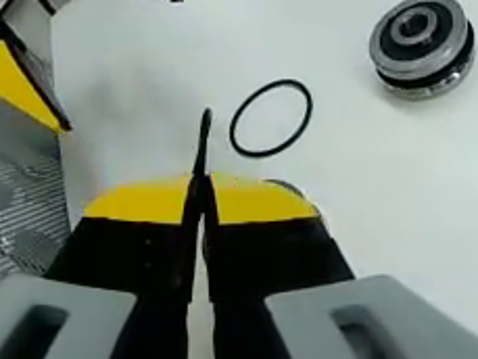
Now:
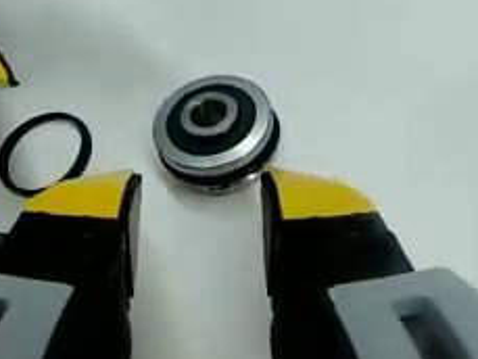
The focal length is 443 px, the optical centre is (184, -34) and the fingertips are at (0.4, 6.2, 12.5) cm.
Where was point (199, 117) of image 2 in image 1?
[405, 31]
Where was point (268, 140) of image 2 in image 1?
[465, 41]
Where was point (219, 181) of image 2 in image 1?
[430, 82]
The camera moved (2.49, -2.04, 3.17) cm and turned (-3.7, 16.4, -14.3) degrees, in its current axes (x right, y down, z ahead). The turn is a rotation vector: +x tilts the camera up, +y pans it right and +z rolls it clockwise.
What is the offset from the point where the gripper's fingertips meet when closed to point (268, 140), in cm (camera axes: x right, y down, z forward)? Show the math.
Match in image 1: (465, 41)
Lens distortion: too large to triangulate
Depth by eye: about 13.6 cm
Right of the camera: about 2.7 cm
Down from the camera: about 5.7 cm
From the fingertips = (right, down, depth) - fingertips = (2.7, 5.7, 13.6) - (0.4, 6.2, 12.5) = (2.3, -0.5, 1.1) cm
Is that point where the fingertips would close? maybe
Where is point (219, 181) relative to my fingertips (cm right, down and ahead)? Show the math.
Match in image 1: (430, 82)
Lens distortion: noticeable, but triangulation still works here
Corrected for the turn = (430, 82) rotated by (3.7, -16.4, 14.3) degrees = (254, 78)
Disparity in y = 78 - 181 = -103 px
Pixels from centre = 78 - (-34) = 112 px
Depth = (focal length * move down - pixels from centre * move ahead) / disparity = (443 * (-2.04) - 112 * 3.17) / (-103) = (-903.72 - 355.04) / (-103) = -1258.76 / (-103) = 12.2 cm
Right of the camera: about 1.0 cm
Down from the camera: about 6.5 cm
From the fingertips = (right, down, depth) - fingertips = (1.0, 6.5, 12.2) - (0.4, 6.2, 12.5) = (0.6, 0.3, -0.3) cm
Is that point where the fingertips would close? yes
